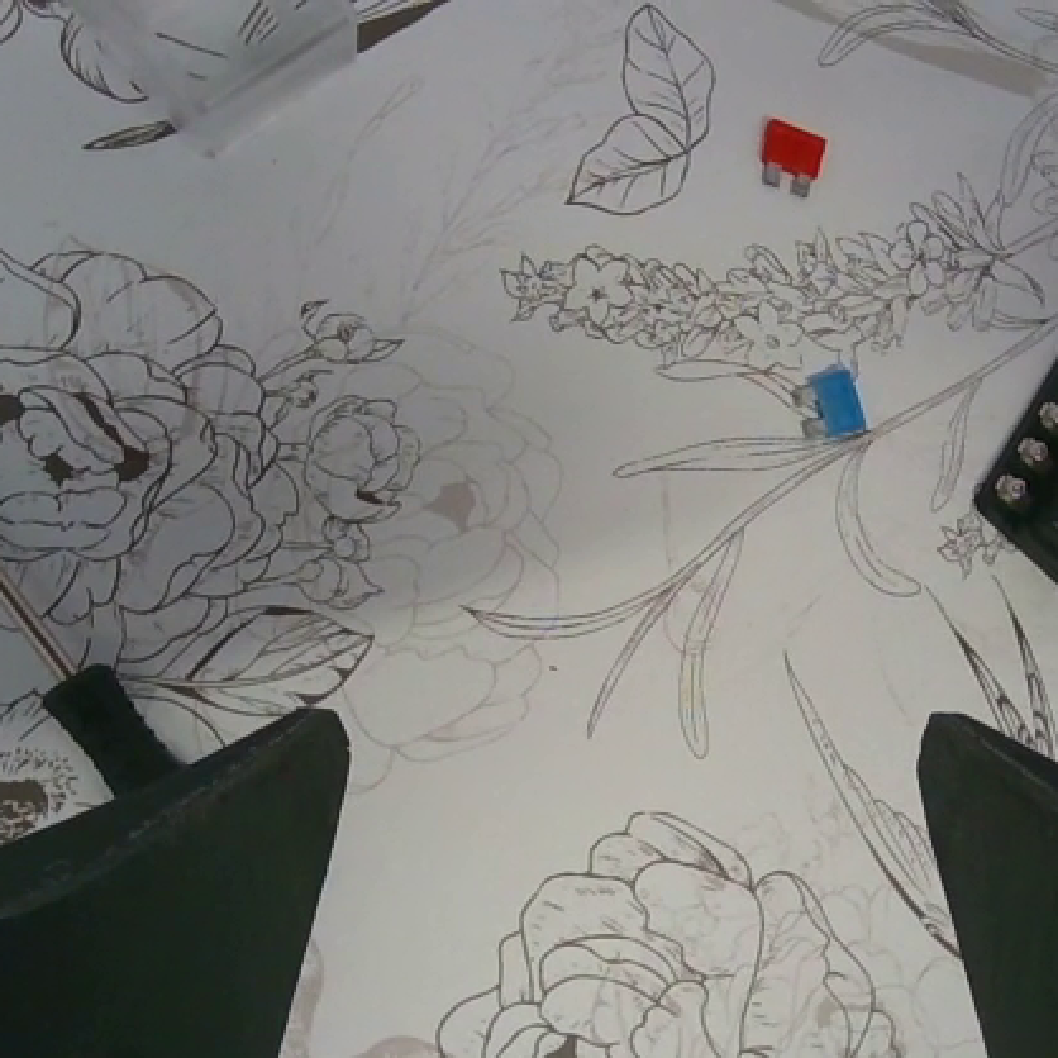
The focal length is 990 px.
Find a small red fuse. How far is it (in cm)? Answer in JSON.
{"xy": [796, 150], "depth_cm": 29.5}
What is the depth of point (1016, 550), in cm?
32.1
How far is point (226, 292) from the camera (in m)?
0.243
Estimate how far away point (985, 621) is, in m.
0.316
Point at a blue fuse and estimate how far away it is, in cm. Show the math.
Pixel: (833, 398)
Endpoints: (822, 372), (841, 435)
Span in pixels = √((841 − 822)² + (435 − 372)²) = 66 px
True span ≈ 2.0 cm
Depth = focal length × true span ÷ span in pixels = 990 × 2.0 ÷ 66 = 30.0 cm
